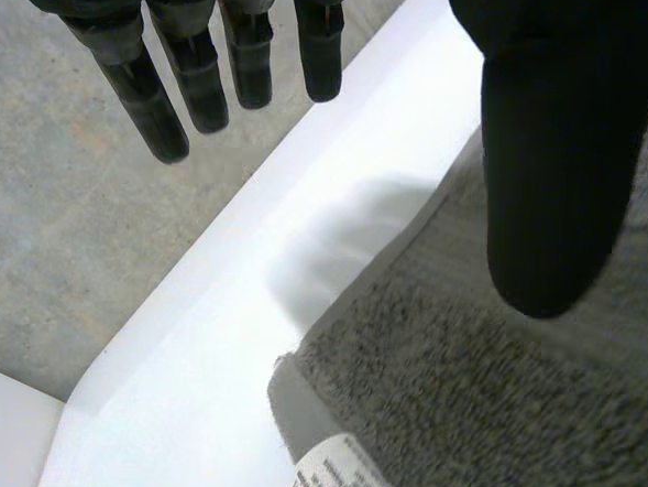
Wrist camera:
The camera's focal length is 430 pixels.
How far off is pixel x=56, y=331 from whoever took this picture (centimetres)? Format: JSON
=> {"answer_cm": 48.1}
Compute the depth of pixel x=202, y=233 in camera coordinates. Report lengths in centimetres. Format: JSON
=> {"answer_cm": 50.8}
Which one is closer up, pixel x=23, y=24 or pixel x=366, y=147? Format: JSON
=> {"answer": "pixel x=366, y=147"}
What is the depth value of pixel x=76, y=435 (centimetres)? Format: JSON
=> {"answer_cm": 37.6}
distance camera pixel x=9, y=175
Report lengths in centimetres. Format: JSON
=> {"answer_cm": 43.0}
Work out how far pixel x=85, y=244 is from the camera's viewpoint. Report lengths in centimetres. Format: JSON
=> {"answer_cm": 47.0}
